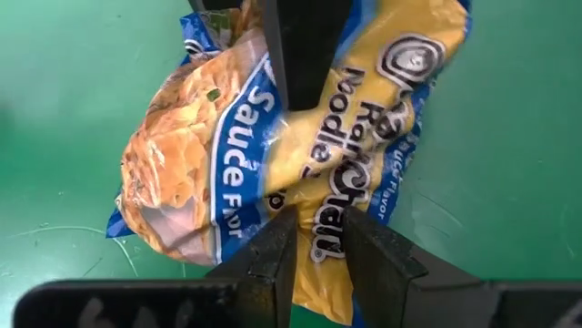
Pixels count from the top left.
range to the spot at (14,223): 0.17 m
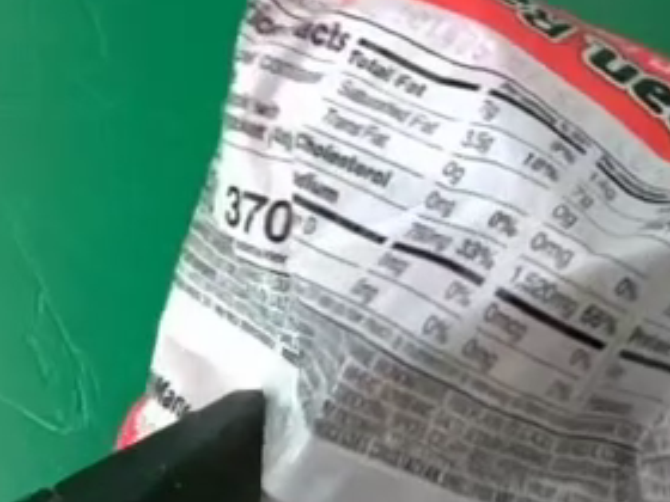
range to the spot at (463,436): 0.09 m
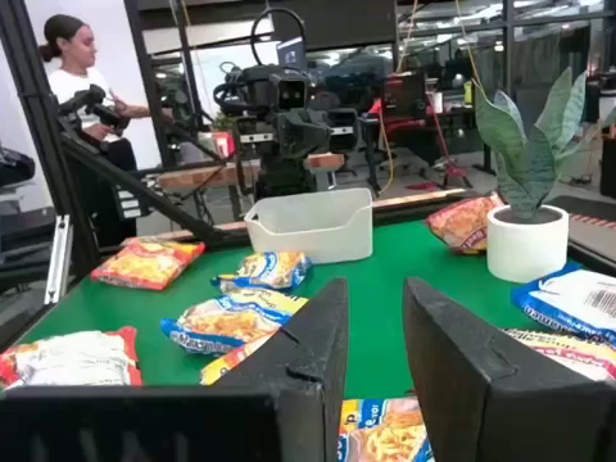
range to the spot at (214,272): 0.65 m
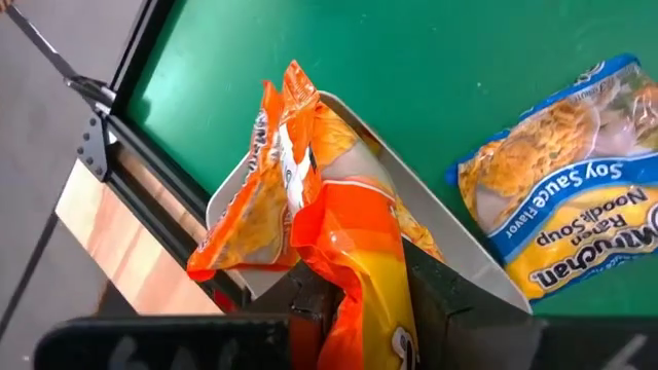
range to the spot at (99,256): 0.43 m
